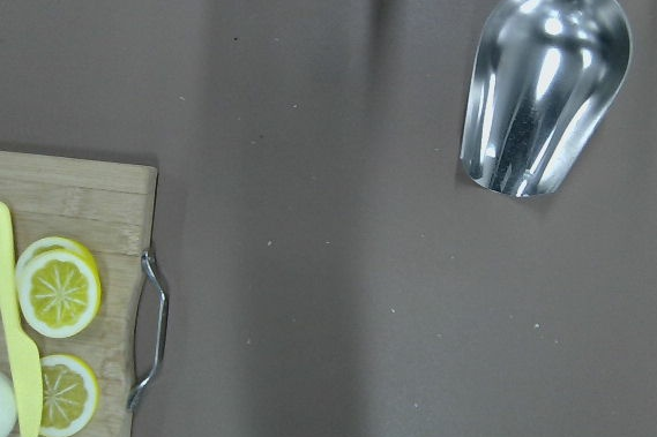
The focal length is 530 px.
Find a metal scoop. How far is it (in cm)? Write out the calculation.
Pixel: (552, 59)
Opposite edges: (484, 26), (629, 62)
Size in the image = √((629 - 484)² + (62 - 26)²) = 149 px
Physical size ≈ 9.6 cm
Depth = focal length · physical size / size in the image = 530 · 9.6 / 149 = 34.1 cm
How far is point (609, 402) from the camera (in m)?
0.38
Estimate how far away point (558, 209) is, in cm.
38.3
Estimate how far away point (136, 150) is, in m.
0.40
